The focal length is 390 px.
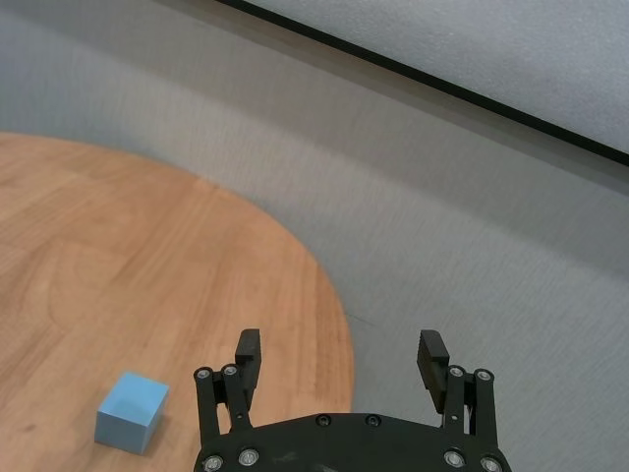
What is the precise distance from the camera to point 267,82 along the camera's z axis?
1.688 ft

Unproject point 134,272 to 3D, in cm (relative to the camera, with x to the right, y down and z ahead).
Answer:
(-17.3, 3.3, 36.9)

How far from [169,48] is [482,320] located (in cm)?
58.8

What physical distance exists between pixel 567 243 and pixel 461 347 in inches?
8.42

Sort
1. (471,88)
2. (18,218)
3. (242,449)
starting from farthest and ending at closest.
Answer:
(471,88)
(18,218)
(242,449)

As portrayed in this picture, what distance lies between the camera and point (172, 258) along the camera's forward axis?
0.407m

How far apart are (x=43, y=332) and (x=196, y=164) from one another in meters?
0.359

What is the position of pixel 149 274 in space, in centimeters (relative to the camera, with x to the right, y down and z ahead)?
(-15.9, 3.5, 37.4)

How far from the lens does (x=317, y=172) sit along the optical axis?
54.6 centimetres

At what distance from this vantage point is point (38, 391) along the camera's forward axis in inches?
9.72

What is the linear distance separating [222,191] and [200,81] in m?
0.157

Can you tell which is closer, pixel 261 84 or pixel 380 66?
pixel 380 66

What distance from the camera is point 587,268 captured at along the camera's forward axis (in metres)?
0.499

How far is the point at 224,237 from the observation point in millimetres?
474

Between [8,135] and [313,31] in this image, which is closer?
[313,31]

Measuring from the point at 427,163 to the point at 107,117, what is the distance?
0.485 m

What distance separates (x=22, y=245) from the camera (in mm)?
350

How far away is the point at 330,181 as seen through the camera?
1.792 ft

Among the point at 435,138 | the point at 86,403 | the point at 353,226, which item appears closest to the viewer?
the point at 86,403

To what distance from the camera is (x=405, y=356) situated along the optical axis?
0.626 meters

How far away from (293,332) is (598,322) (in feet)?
1.423

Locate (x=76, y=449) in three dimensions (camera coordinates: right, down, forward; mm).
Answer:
(-140, 125, 226)

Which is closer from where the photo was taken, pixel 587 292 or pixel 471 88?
pixel 471 88
